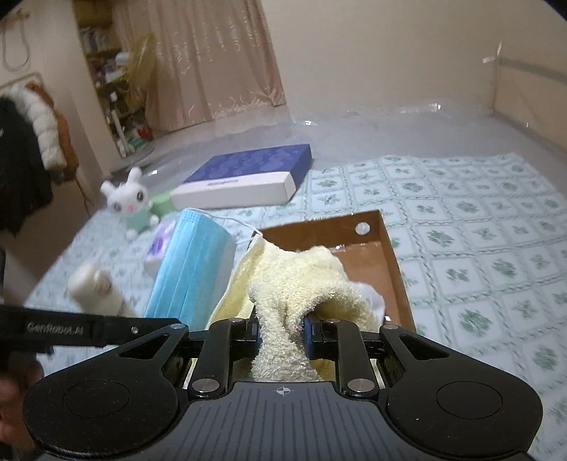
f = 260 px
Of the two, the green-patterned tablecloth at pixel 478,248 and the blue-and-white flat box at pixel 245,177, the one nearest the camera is the green-patterned tablecloth.
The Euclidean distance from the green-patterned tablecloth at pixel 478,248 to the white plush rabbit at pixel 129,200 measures 804 mm.
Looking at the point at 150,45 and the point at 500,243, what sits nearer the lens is the point at 500,243.
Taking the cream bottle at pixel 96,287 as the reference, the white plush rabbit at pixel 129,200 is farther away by 352 mm.
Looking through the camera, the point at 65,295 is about 540 mm away.
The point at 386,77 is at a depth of 1063 mm.
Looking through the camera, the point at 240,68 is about 1741 mm away.
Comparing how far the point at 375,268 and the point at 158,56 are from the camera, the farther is the point at 158,56.
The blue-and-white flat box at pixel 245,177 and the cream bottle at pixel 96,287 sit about 462 mm from each other.
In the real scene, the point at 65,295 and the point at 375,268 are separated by 762 mm, point to point.
